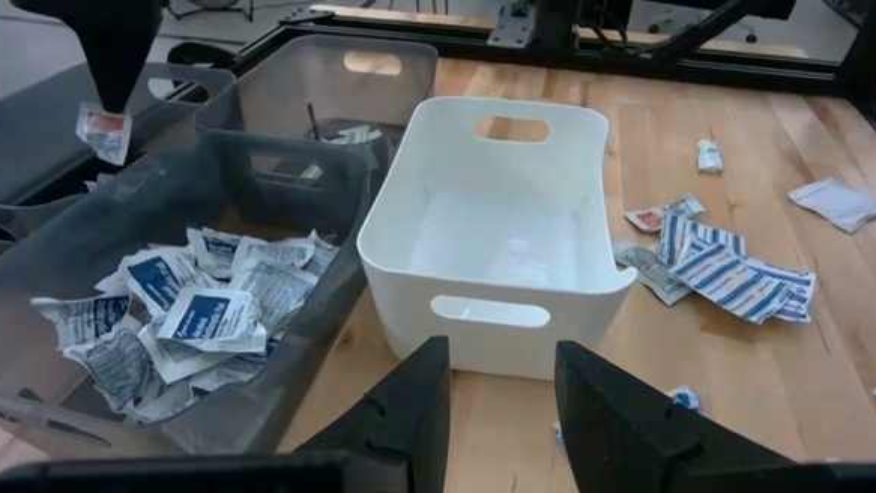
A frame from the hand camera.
In this photo, which way should my eyes move to go from the blue-striped packet seen at 741,290 to the small white packet seen at 211,322, left or right?
A) right
B) left
Answer: B
Relative to the small white packet seen at 211,322, is the camera's pointing error a rightward one?
A) no
B) yes
Answer: B
